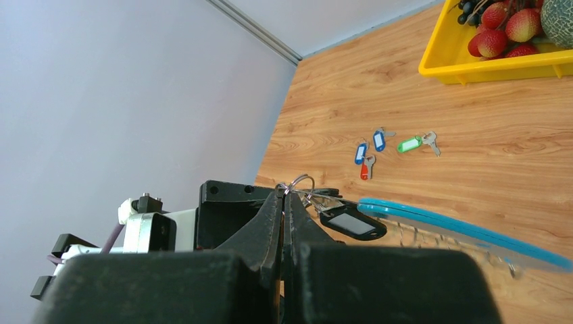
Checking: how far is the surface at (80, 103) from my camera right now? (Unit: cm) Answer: 73.2 cm
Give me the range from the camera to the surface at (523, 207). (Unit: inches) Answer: 14.6 in
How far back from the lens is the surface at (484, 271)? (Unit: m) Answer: 0.376 m
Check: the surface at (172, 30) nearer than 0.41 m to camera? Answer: No
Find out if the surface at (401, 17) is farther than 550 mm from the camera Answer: Yes
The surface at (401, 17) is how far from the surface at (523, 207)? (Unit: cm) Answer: 52.2 cm
